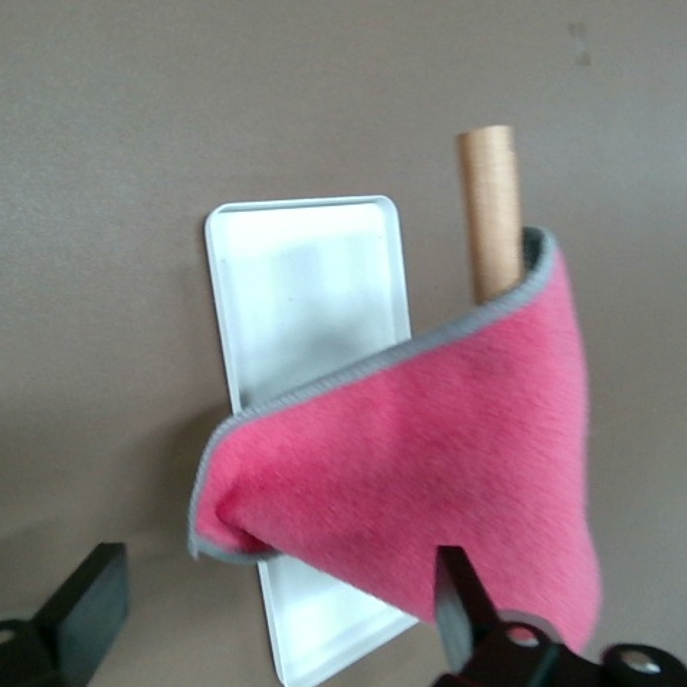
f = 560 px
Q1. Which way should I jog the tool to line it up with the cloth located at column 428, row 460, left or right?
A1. right

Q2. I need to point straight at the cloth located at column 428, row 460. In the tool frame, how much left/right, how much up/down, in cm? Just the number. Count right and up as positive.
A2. 4.4, 2.8

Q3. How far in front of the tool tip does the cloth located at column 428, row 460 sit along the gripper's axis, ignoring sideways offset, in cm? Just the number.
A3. 0.6

